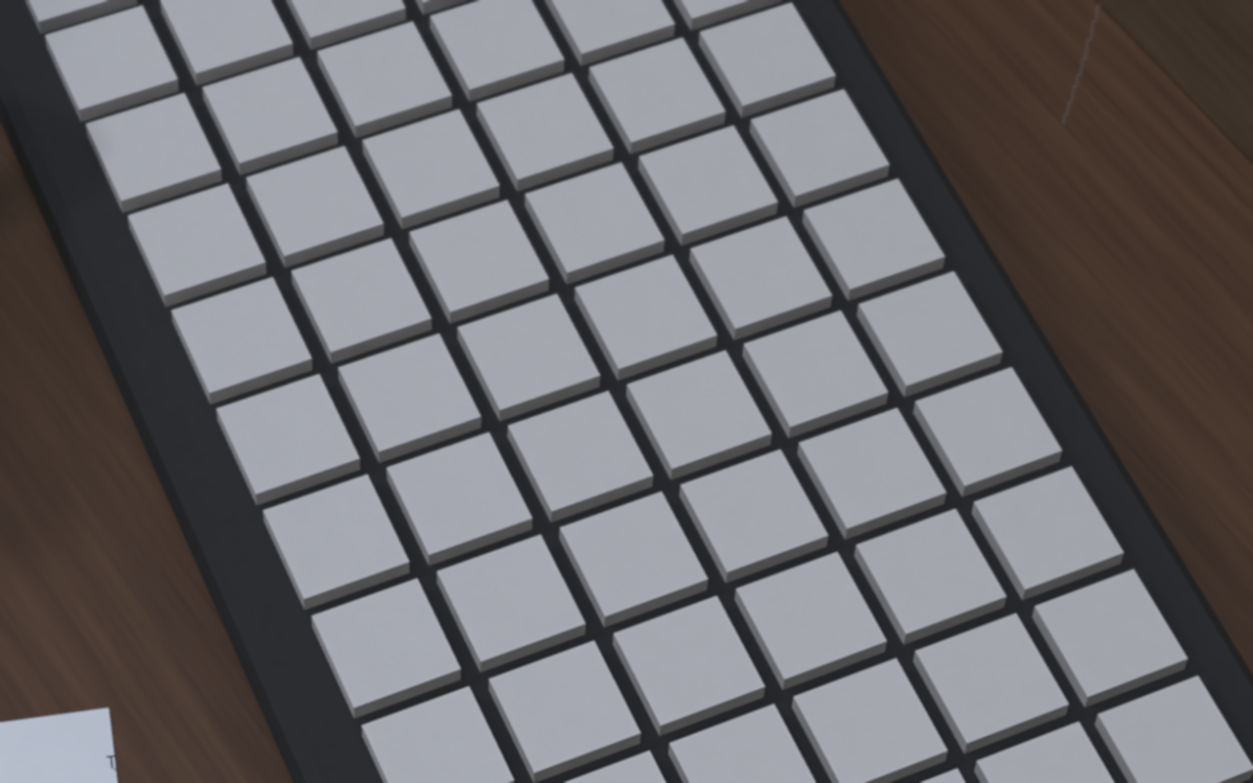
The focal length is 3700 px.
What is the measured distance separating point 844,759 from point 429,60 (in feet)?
0.448

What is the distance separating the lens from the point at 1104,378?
0.569m

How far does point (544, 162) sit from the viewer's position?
1.858 feet

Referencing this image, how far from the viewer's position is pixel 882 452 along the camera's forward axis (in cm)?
53.9

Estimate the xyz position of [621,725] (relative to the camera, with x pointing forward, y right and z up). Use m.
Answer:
(0.512, -0.001, -0.046)

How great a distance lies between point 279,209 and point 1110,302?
13.0cm

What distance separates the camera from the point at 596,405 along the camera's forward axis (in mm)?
541

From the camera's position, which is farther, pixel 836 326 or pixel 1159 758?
pixel 836 326

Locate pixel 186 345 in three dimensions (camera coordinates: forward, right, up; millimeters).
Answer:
(546, -65, 7)

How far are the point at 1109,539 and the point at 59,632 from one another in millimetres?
152

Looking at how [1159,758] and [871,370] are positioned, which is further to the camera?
[871,370]

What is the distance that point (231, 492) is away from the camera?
53.4 centimetres

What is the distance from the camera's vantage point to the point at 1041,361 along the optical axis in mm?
553

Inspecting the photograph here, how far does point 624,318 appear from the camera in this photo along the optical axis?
0.550 m

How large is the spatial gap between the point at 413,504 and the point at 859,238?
8.2 centimetres

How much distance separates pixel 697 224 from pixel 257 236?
0.218 feet

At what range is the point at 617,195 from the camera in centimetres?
56.3

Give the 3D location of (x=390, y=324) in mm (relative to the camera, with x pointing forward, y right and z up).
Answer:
(548, -35, 10)

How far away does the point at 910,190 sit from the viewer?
1.870 feet

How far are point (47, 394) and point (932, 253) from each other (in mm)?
135
